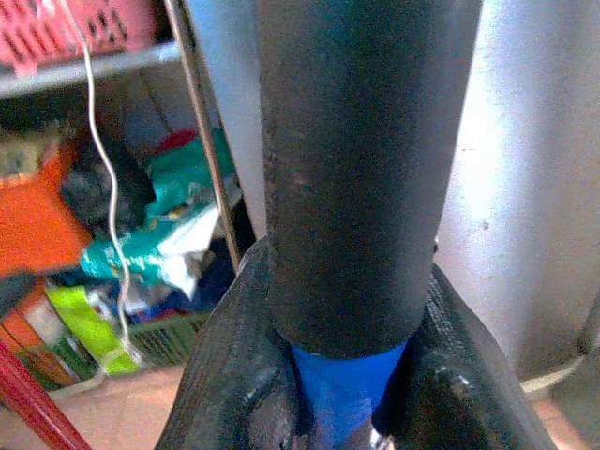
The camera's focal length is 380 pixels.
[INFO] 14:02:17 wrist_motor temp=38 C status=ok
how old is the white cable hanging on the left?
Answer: Can't tell from a photo.
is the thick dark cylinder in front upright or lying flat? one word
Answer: Upright
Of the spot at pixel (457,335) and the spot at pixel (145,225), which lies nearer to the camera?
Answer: the spot at pixel (457,335)
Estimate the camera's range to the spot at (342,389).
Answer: approx. 6.1 centimetres
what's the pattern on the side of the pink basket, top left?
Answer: It has rows of small openings.
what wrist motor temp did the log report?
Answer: 38 C
